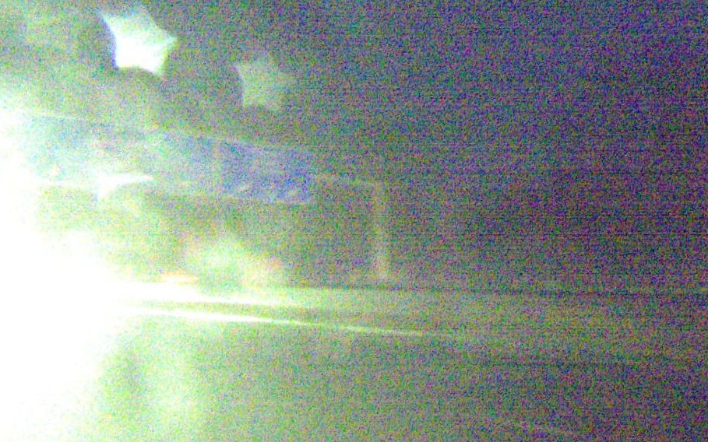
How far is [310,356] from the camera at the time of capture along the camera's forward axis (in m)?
12.0

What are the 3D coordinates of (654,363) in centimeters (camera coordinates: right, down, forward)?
(397, 185, 979)

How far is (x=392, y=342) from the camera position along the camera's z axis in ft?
45.0

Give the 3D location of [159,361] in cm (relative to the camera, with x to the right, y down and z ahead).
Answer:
(-279, 201, 1202)

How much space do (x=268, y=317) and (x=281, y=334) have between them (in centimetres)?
289

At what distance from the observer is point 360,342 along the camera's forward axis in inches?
530

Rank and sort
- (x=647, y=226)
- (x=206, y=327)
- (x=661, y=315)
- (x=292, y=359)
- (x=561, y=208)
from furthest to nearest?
(x=561, y=208)
(x=647, y=226)
(x=206, y=327)
(x=292, y=359)
(x=661, y=315)

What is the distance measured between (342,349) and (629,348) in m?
4.57

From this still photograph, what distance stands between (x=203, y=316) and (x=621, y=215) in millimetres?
42604

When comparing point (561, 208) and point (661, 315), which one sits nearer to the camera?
point (661, 315)

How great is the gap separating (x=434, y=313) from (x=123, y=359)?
528 cm

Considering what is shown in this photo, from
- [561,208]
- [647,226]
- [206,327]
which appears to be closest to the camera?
[206,327]

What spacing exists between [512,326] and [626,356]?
98.0 inches

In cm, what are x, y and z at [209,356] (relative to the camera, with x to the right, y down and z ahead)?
(-217, 203, 1250)

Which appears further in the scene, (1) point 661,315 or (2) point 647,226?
(2) point 647,226

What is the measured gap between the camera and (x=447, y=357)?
36.9ft

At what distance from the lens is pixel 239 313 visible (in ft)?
62.8

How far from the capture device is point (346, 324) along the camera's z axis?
16.0 metres

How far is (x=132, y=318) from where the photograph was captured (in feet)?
68.4

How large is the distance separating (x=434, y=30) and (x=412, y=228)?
64715mm

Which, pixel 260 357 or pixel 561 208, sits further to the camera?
pixel 561 208

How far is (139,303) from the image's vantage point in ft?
76.7

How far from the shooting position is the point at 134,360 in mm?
12216
